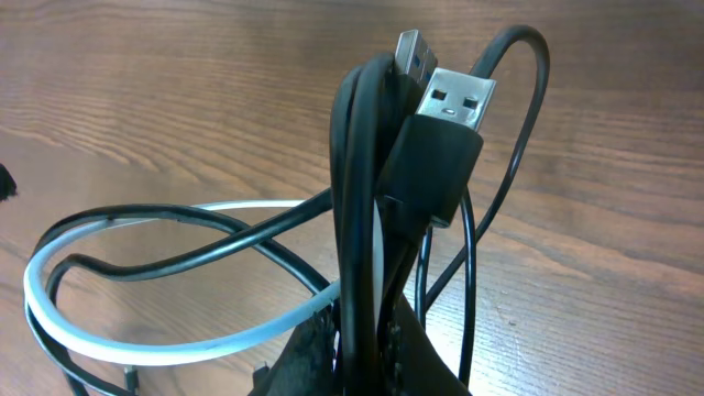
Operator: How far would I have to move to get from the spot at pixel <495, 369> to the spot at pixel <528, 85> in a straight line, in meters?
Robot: Somewhere around 0.210 m.
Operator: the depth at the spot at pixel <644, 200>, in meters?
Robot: About 0.228 m.
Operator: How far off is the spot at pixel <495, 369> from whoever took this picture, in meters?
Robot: The depth is 0.261 m.
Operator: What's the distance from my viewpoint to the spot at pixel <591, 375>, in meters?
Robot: 0.235 m from the camera.
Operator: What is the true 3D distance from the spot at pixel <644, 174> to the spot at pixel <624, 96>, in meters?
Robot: Approximately 0.053 m.
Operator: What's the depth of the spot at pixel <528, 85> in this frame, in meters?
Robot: It's 0.261 m away.
